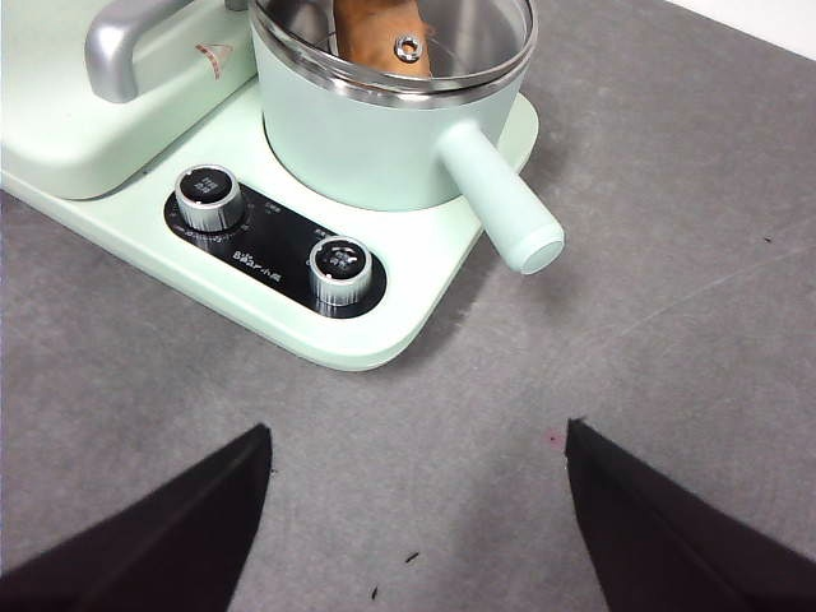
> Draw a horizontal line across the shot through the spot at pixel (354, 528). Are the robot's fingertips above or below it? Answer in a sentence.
In the shot, the robot's fingertips are above the spot at pixel (354, 528).
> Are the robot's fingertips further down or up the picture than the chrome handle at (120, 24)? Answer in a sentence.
The robot's fingertips are further down in the picture.
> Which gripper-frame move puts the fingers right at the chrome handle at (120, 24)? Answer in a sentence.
Travel 15.6 cm to the left, 9.9 cm up and 23.1 cm forward.
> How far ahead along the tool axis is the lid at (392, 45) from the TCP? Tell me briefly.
Something like 23.8 cm.
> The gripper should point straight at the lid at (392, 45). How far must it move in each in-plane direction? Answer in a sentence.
Translate 1.5 cm to the left and 9.0 cm up.
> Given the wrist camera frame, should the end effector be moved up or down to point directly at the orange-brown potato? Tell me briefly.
Direction: up.
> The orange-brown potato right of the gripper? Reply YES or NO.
NO
